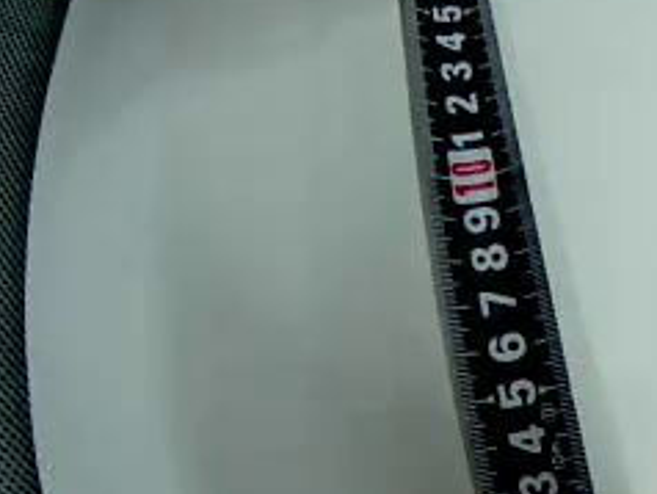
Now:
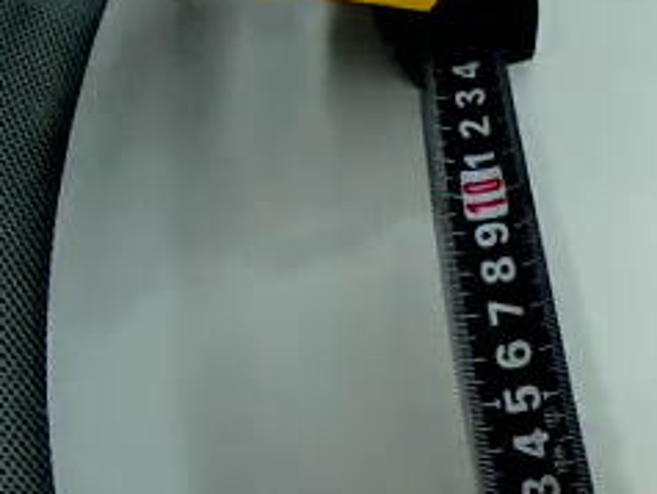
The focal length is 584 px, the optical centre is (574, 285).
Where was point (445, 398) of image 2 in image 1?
[393, 156]
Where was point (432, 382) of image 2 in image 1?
[382, 143]
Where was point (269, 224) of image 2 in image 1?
[249, 36]
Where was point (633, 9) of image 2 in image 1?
out of view
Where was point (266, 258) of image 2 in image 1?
[244, 62]
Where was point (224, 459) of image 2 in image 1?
[187, 239]
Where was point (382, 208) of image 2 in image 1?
[350, 11]
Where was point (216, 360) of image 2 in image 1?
[190, 152]
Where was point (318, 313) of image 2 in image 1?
[286, 98]
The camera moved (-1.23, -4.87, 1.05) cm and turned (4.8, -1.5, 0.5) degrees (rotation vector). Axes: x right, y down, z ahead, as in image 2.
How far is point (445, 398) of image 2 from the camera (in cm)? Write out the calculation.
Same point in image 1: (393, 156)
Lens distortion: too large to triangulate
Depth by eye ≈ 13.8 cm
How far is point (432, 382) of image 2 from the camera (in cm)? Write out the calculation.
Same point in image 1: (382, 143)
Lens distortion: too large to triangulate
Depth by eye ≈ 13.9 cm
